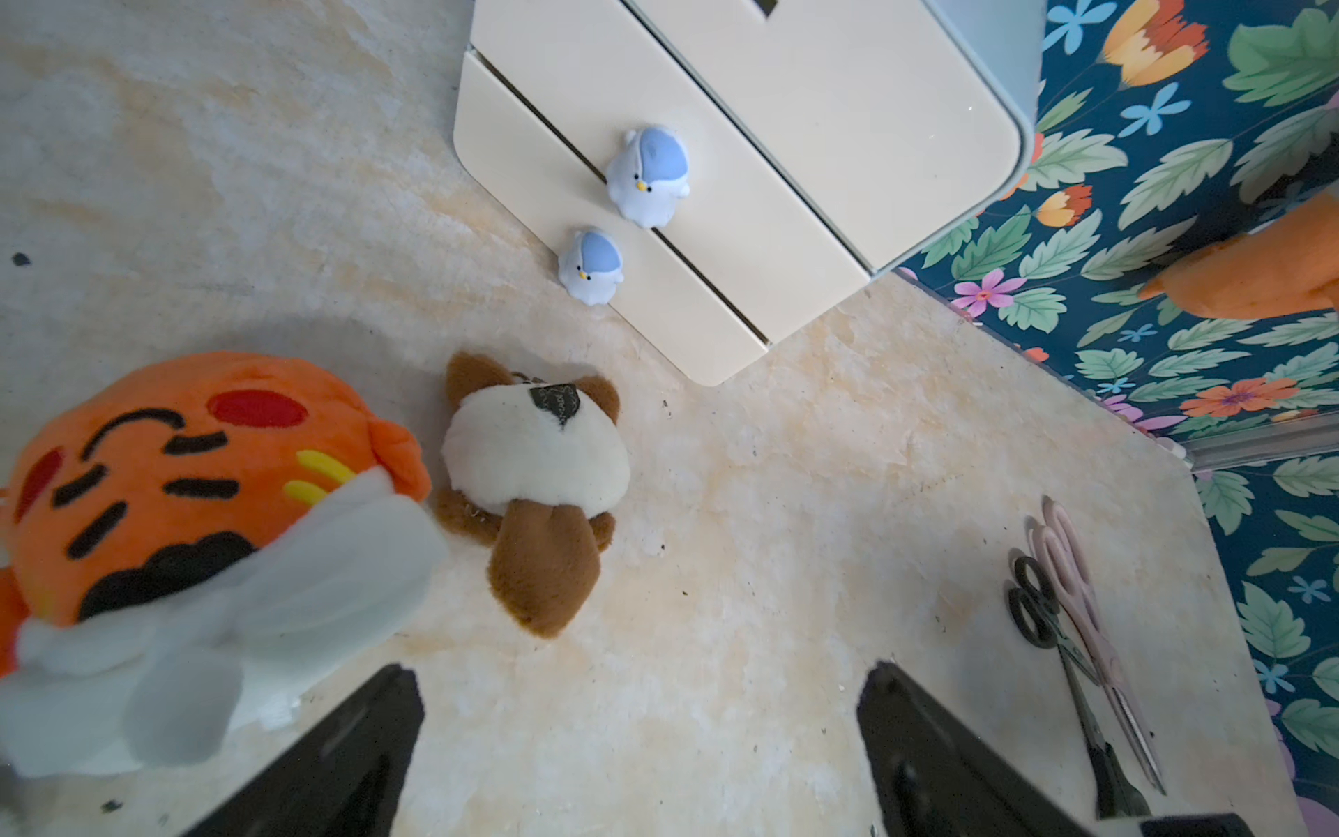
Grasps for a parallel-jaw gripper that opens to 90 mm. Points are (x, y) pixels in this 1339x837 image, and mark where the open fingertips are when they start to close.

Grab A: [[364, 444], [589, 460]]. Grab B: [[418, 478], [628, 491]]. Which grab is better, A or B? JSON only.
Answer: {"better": "B", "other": "finger_hits_object"}

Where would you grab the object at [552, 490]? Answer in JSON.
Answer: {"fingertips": [[414, 481], [630, 495]]}

